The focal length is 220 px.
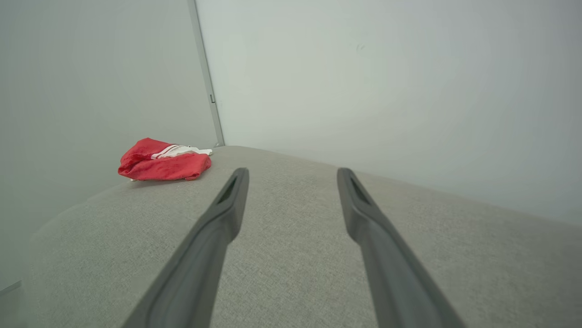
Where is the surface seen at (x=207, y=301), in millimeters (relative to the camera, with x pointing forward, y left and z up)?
(64, 24, -41)

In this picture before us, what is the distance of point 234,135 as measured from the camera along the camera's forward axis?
1009mm

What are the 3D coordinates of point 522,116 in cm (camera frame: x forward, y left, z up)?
(41.8, -46.4, 9.1)

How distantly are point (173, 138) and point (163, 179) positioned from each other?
0.476 metres

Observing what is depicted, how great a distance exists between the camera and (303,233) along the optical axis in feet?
0.999

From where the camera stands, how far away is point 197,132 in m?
0.959

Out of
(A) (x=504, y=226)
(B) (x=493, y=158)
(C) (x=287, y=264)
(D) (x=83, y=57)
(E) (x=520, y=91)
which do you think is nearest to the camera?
(C) (x=287, y=264)

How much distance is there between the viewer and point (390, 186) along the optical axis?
16.72 inches

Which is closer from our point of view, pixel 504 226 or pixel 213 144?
pixel 504 226

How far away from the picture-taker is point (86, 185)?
67.8 centimetres

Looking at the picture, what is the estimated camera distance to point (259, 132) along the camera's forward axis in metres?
0.895

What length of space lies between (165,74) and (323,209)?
2.605ft

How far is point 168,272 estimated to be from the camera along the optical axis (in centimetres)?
6.0

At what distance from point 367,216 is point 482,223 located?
350 mm

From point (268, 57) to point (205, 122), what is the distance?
43.0 centimetres

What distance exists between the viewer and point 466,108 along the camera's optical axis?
0.470 metres

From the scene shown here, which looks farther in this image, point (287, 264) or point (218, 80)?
point (218, 80)

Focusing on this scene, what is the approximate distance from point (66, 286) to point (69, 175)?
53.9cm

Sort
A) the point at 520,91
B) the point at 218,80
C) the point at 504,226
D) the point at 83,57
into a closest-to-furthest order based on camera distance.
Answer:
the point at 504,226
the point at 520,91
the point at 83,57
the point at 218,80

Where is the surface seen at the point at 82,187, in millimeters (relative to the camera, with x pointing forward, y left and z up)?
(672, 654, -80)

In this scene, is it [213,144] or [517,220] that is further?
[213,144]

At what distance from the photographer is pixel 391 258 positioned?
0.209 feet

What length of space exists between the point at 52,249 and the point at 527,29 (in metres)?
0.907
